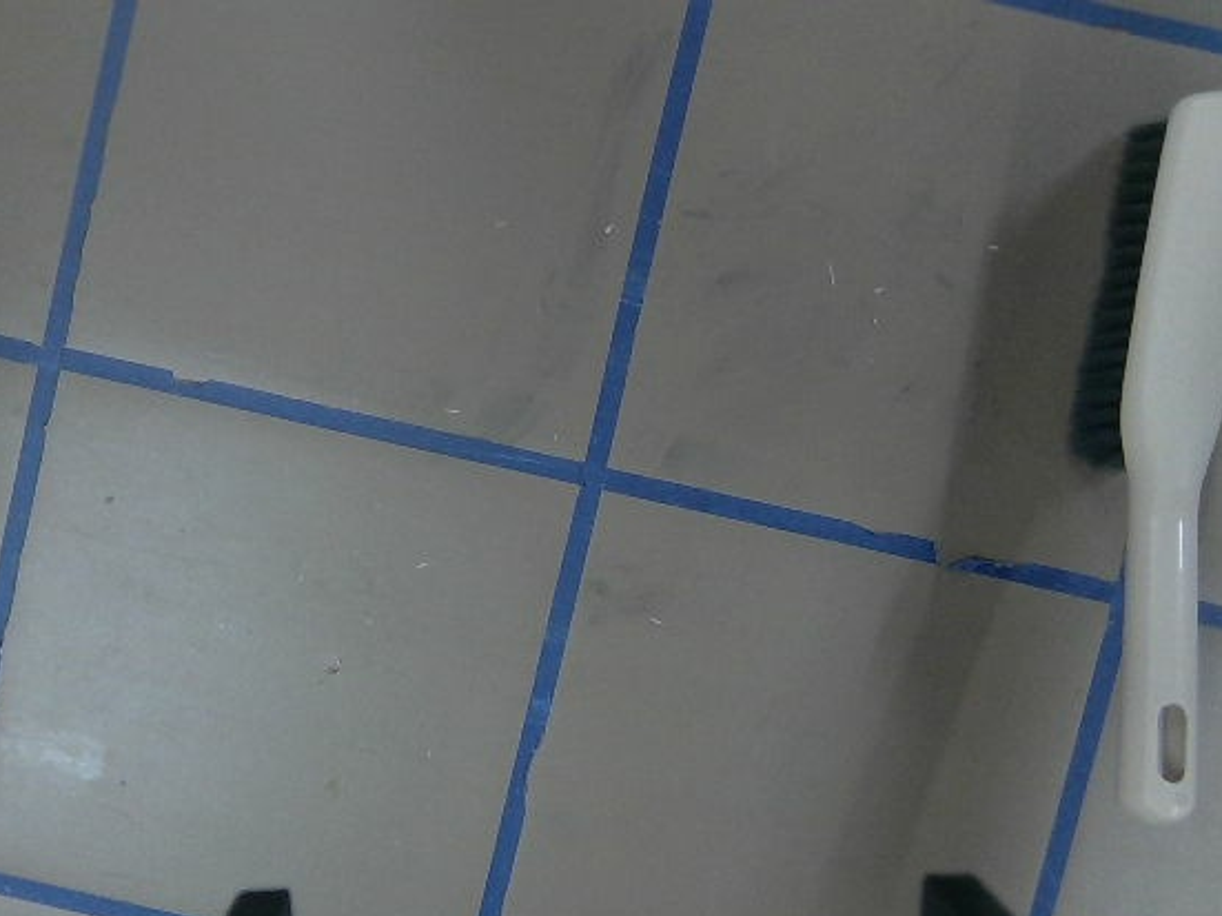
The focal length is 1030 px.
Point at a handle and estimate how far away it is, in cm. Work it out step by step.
Pixel: (1156, 675)
Edge pixels: (1158, 486), (1158, 821)
Size in pixels = 821 − 486 = 335 px
Actual size ≈ 12.3 cm
Depth = focal length × actual size / size in pixels = 1030 × 12.3 / 335 = 37.8 cm
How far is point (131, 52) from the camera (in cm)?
44.4
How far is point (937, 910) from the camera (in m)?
0.139
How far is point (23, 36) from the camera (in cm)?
44.5
